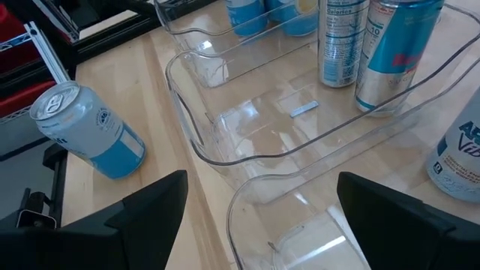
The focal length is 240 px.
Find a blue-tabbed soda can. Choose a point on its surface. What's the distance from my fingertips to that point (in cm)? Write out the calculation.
Where the fingertips would meet: at (265, 177), depth ≈ 10.9 cm
Blue-tabbed soda can: at (72, 115), depth ≈ 24.2 cm
Forward = object depth - fingertip depth = 24.2 - 10.9 = 13.3 cm
Right of the fingertips ≈ -18.1 cm
Down from the fingertips ≈ -3.8 cm
Distance = √(forward² + right² + down²) = √(13.3² + (-18.1)² + (-3.8)²) = 22.8 cm
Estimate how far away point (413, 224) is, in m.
0.066
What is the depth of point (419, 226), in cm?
6.4
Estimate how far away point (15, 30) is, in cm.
118.1
